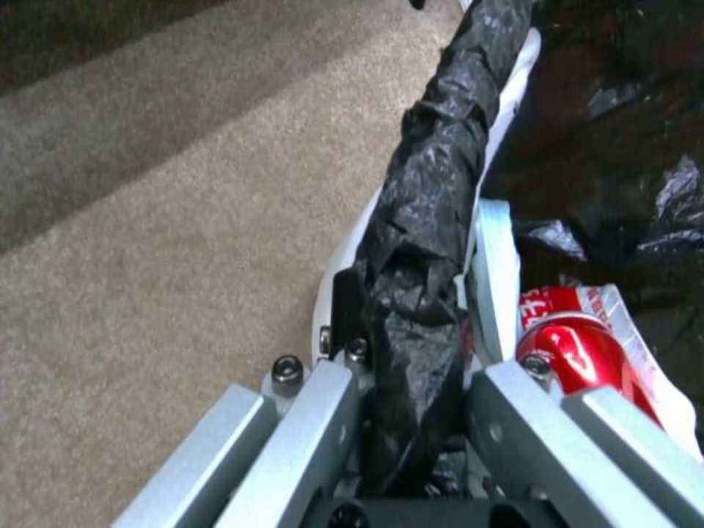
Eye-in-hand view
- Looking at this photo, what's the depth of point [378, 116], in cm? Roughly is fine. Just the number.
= 49
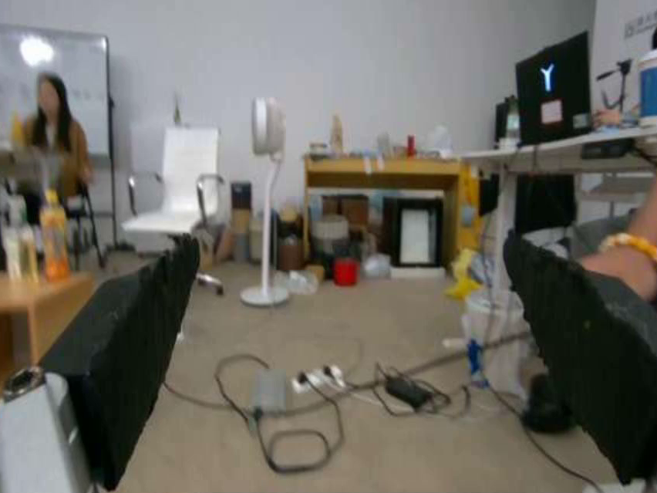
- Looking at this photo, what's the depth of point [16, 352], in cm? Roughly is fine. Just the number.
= 128
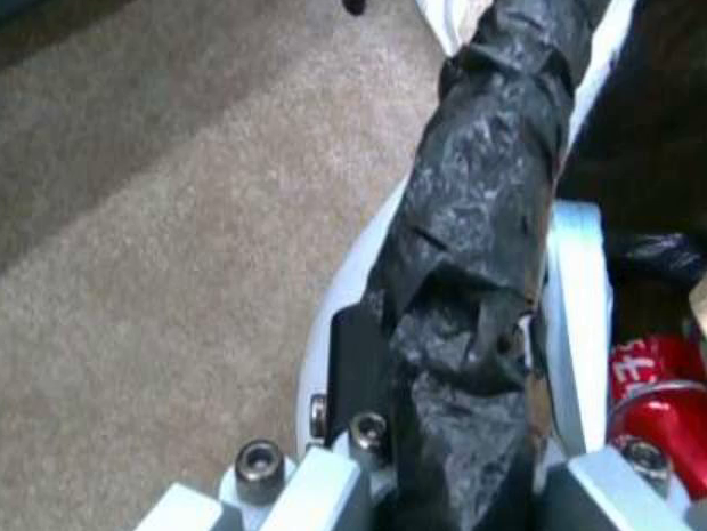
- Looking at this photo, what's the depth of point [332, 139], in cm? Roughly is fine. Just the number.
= 56
